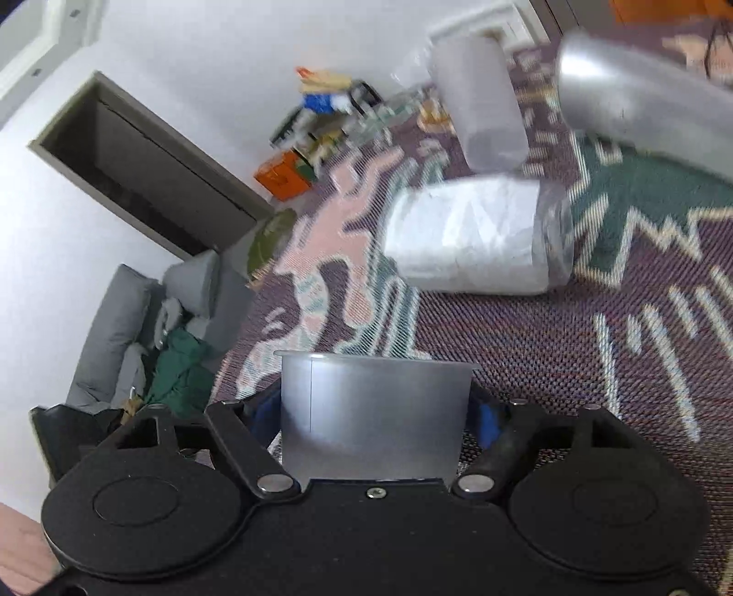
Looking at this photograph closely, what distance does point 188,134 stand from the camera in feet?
6.849

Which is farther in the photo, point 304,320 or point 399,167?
point 399,167

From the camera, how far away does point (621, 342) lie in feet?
0.454

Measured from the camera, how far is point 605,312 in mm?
151

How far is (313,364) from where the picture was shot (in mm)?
107

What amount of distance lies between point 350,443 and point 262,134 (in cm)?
241.9

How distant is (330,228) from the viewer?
36.8 cm

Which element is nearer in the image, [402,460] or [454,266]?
[402,460]

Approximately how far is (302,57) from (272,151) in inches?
32.82

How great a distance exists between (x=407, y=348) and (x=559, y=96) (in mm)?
201

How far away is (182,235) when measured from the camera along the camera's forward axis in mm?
2785

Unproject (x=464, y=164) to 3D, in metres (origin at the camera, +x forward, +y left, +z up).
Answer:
(0.272, -0.077, 0.121)

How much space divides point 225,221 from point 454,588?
3.111m

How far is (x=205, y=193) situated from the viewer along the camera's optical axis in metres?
2.467

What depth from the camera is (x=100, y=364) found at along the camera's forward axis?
4.973 feet

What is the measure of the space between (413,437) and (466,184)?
13.4cm

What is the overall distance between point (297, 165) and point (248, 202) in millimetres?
693

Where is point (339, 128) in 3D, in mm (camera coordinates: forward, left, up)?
(1740, 207, 984)

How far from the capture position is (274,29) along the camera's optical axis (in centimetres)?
131.5

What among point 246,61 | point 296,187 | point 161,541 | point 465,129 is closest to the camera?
point 161,541

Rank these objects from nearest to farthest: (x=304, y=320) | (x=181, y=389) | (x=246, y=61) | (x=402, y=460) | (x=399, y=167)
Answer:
1. (x=402, y=460)
2. (x=304, y=320)
3. (x=399, y=167)
4. (x=181, y=389)
5. (x=246, y=61)

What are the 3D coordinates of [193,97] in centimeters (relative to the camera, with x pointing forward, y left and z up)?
(178.5, 125.4, 141.5)

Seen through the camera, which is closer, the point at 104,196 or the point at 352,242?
the point at 352,242
